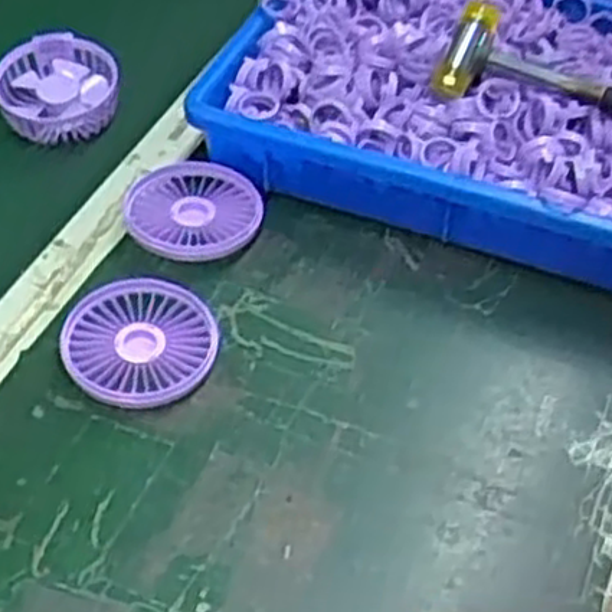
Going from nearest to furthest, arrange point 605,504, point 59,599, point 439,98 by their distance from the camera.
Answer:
point 59,599, point 605,504, point 439,98

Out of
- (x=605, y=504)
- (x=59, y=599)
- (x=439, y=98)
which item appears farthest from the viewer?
(x=439, y=98)

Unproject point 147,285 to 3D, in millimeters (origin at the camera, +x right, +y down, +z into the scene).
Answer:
(-95, -12, 612)

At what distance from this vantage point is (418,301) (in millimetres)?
636

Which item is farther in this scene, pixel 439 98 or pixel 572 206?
pixel 439 98

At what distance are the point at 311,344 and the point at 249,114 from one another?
173 mm

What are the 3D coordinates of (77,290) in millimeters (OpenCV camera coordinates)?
(-142, -9, 635)

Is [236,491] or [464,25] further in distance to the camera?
[464,25]

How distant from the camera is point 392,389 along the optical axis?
1.919 ft

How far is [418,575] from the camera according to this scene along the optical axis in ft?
1.67

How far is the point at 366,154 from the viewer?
636 mm

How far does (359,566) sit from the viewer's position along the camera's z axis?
0.51m

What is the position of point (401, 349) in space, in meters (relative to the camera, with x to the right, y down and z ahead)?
(0.057, 0.026, 0.606)

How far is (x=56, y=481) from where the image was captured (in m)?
0.54

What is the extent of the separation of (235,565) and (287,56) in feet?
1.15

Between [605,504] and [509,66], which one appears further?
[509,66]

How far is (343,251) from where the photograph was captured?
668 mm

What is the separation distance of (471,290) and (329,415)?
138 millimetres

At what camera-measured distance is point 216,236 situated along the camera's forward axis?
2.120ft

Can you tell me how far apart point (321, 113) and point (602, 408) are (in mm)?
260

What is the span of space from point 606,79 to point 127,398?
37.3 cm

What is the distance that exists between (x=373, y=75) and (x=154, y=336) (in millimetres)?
232

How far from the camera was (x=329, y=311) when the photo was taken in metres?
0.63
